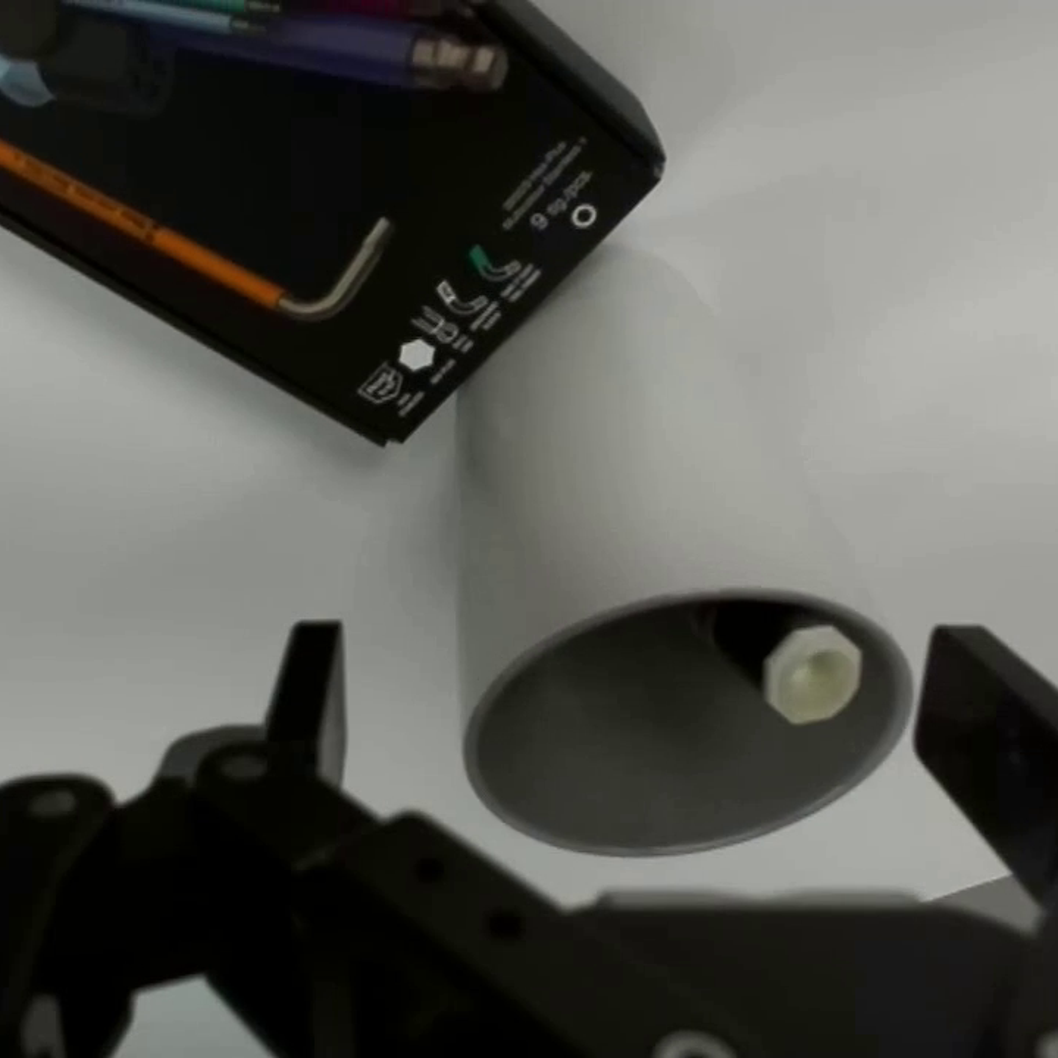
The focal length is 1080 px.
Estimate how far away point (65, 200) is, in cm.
22.0
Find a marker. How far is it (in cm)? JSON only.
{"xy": [814, 673], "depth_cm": 17.3}
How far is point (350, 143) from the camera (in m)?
0.215
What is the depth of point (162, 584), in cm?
34.9
